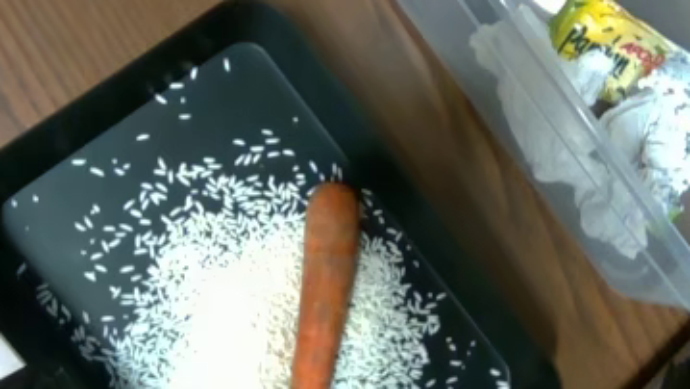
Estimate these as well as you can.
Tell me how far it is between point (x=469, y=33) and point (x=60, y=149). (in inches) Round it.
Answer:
Looks like 8 in.
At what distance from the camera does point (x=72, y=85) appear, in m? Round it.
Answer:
Point (x=72, y=85) sits about 0.32 m away.
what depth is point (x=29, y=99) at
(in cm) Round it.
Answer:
Its depth is about 32 cm.
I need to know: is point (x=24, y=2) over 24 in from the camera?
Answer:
No
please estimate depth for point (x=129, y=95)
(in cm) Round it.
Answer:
I'd say 31 cm.
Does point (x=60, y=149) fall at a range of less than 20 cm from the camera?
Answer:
No
